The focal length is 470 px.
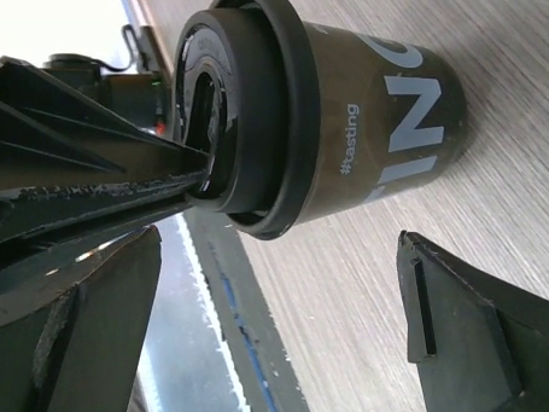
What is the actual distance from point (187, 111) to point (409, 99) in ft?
0.273

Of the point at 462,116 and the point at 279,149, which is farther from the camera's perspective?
the point at 462,116

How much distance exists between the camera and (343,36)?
0.536 ft

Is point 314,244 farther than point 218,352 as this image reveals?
No

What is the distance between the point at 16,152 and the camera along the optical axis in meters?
0.152

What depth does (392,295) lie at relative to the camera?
0.870 ft

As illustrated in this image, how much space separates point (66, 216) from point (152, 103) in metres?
0.400

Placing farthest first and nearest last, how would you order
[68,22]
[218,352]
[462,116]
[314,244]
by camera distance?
[68,22] > [218,352] > [314,244] > [462,116]

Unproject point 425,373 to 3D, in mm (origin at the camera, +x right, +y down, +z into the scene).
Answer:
(39, 43, 122)

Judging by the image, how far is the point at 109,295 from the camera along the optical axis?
11.0 centimetres

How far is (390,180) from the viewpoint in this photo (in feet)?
0.594

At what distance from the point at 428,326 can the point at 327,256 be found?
197 mm

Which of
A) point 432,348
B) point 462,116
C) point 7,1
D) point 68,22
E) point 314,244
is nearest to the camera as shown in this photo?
point 432,348

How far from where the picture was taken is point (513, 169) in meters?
0.191

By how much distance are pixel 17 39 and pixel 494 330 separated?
2.820ft

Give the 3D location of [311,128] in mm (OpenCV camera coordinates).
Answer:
(11, -23, 139)

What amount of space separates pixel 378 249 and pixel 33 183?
18.5 cm

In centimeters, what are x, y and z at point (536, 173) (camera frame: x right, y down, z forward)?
(10.3, -1.3, 18.2)

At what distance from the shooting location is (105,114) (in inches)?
6.75

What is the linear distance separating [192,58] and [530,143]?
0.134 m

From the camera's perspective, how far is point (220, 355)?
1.647 ft

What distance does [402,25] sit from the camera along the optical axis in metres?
0.230

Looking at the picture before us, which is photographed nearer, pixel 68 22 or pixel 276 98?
pixel 276 98
